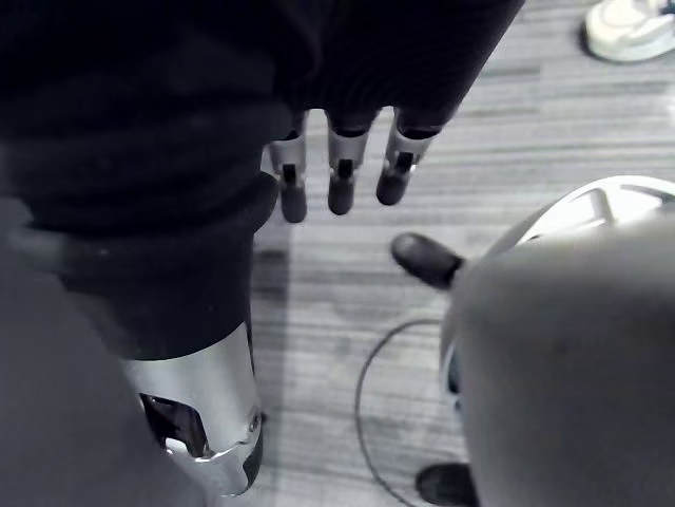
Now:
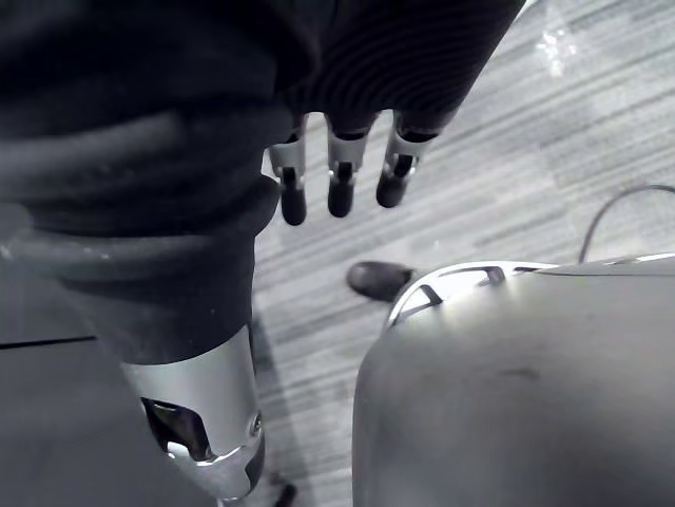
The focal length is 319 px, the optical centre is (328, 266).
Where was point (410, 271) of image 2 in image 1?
[461, 258]
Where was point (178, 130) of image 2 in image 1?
on the gripper
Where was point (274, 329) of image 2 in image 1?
[305, 263]
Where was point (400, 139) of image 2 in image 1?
on the gripper
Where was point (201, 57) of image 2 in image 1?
on the gripper
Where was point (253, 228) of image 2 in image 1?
on the gripper
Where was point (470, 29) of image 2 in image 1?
on the gripper
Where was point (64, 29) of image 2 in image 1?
on the gripper
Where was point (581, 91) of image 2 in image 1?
out of view
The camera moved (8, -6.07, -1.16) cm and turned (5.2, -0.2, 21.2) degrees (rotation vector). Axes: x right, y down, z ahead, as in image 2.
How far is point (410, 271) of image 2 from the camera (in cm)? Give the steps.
In image 1: (461, 258)
Lens distortion: small
Corrected for the turn = (461, 258) rotated by (-5.2, 0.2, -21.2) degrees = (455, 239)
Parallax in x = 455 - 410 = 45 px
Pixels from centre = 455 - 328 = 127 px
Depth = (focal length * move right - pixels from centre * move ahead) / parallax = (319 * 8 - 127 * (-1.16)) / 45 = (2552 - (-147.32)) / 45 = 2699.32 / 45 = 60.0 cm
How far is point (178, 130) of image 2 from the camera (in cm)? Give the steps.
In image 1: it moves with the camera, so can't triangulate
Estimated depth: about 4.4 cm
